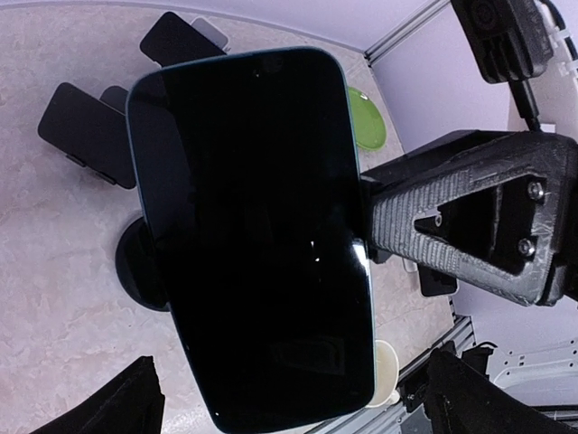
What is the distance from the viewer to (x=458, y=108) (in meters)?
0.635

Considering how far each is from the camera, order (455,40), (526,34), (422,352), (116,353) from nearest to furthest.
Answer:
(526,34) → (116,353) → (422,352) → (455,40)

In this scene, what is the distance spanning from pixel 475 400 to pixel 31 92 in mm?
493

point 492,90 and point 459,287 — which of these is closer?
point 492,90

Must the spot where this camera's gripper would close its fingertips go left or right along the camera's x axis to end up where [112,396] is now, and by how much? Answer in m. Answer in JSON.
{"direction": "left", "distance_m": 0.049}

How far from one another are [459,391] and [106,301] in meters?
0.336

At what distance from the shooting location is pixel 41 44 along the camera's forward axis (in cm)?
31.1

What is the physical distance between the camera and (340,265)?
0.105 metres

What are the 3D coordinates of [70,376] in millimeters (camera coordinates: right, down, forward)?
(-229, 166, 250)

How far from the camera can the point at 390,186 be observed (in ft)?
0.310

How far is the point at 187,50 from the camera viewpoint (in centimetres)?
37.7

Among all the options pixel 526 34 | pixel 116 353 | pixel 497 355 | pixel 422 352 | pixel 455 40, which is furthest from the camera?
pixel 455 40

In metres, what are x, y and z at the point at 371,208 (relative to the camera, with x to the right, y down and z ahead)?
(0.025, -0.003, 0.095)

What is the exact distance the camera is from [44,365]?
0.237 meters

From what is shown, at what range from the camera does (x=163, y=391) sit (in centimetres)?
30.0

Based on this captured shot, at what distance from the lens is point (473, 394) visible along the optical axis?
0.064 m

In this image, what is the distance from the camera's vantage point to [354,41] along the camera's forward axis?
2.386 ft

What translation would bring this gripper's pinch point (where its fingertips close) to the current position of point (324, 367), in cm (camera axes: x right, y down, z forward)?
(1.2, 0.6, 1.7)

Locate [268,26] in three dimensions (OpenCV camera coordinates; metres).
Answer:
(-0.043, -0.389, 0.571)

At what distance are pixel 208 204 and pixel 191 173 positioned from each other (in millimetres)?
11

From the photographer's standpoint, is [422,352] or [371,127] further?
[371,127]

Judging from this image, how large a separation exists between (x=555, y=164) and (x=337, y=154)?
0.254 feet

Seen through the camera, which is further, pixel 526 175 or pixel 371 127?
pixel 371 127

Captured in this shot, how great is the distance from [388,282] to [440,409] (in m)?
0.482

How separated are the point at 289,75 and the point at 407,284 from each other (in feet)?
1.823

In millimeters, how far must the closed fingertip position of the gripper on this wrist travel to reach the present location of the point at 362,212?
57

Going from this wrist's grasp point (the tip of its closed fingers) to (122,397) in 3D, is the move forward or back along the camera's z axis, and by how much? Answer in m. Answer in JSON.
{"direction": "back", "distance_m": 0.024}
